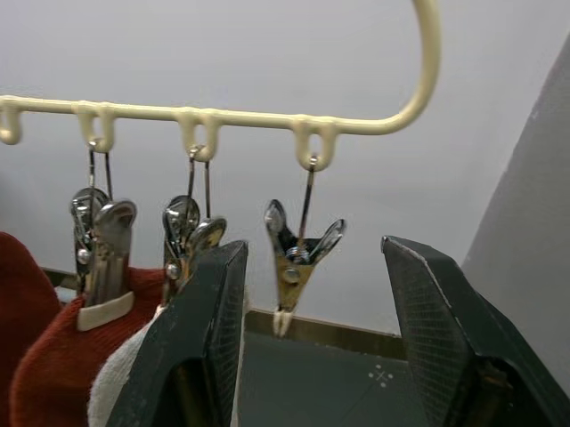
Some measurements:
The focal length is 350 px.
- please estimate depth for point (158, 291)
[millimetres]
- approx. 176 mm
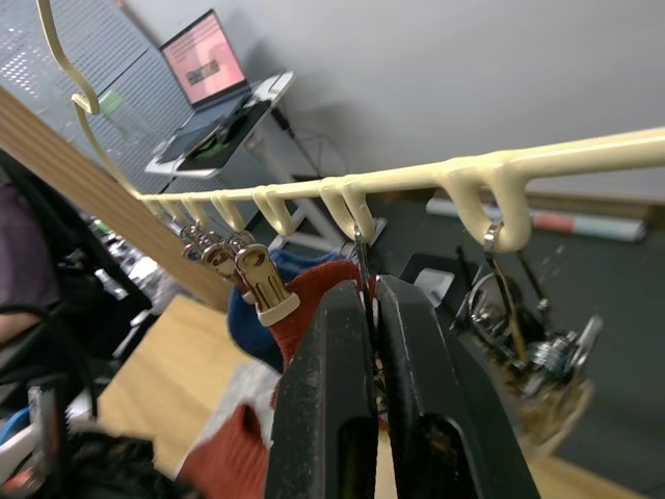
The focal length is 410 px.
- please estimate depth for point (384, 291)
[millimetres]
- approx. 89 mm
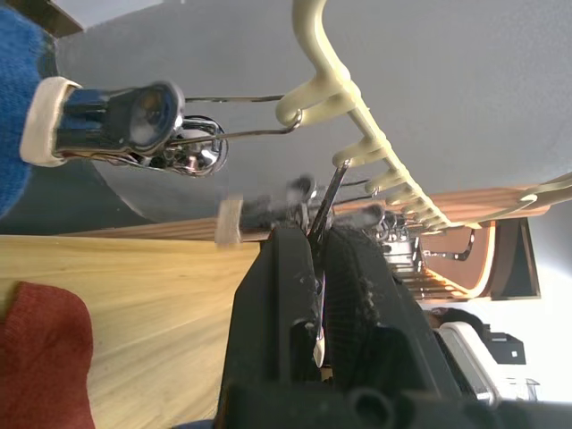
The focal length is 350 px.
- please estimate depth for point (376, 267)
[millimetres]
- approx. 73 mm
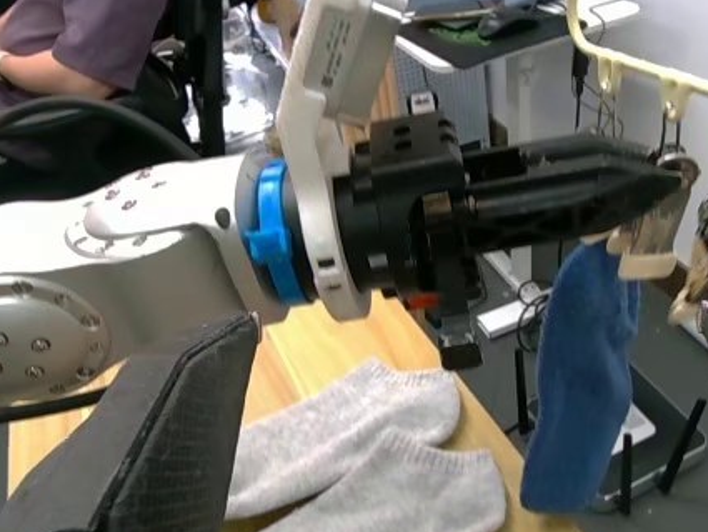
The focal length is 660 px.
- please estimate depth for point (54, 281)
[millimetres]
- approx. 217 mm
